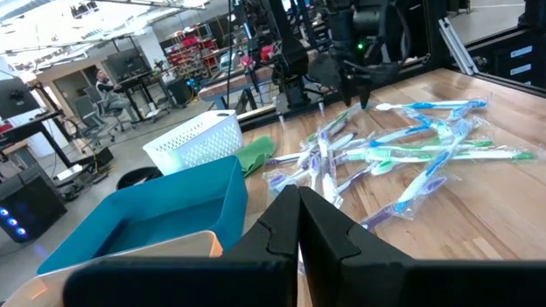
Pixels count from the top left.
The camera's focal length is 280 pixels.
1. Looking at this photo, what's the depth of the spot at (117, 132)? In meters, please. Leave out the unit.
5.147
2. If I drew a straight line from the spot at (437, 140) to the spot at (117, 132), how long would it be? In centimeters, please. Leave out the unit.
566.1
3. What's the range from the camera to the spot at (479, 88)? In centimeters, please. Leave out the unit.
53.6
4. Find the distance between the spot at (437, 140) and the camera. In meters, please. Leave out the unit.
0.404
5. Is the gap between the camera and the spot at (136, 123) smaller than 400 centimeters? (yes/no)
no
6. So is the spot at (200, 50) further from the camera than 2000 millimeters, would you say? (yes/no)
yes
